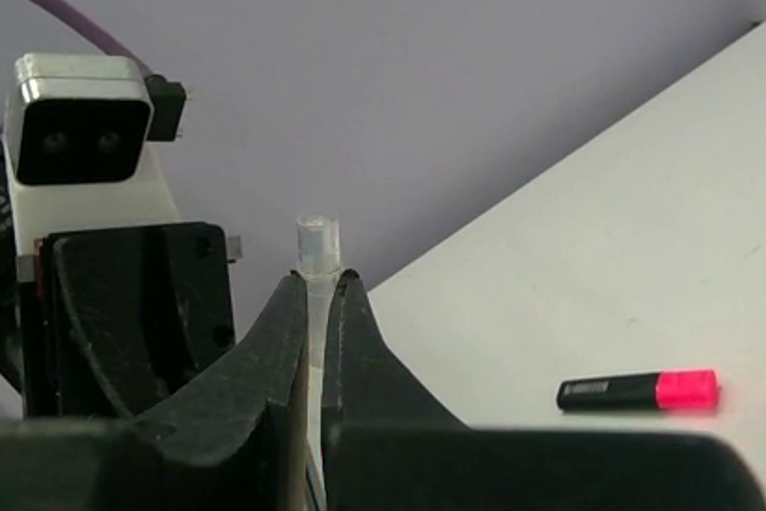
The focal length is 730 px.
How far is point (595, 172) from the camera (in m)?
0.772
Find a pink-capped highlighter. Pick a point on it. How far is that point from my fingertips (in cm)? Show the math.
Where the fingertips would meet: at (323, 296), depth ≈ 14.9 cm
Pink-capped highlighter: at (664, 392), depth ≈ 45.9 cm
Ahead = object depth - fingertip depth = 45.9 - 14.9 = 31.0 cm
Right of the fingertips ≈ 20.3 cm
Down from the fingertips ≈ 10.1 cm
Distance = √(ahead² + right² + down²) = √(31.0² + 20.3² + 10.1²) = 38.4 cm
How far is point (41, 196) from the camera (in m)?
0.248
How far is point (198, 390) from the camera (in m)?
0.089
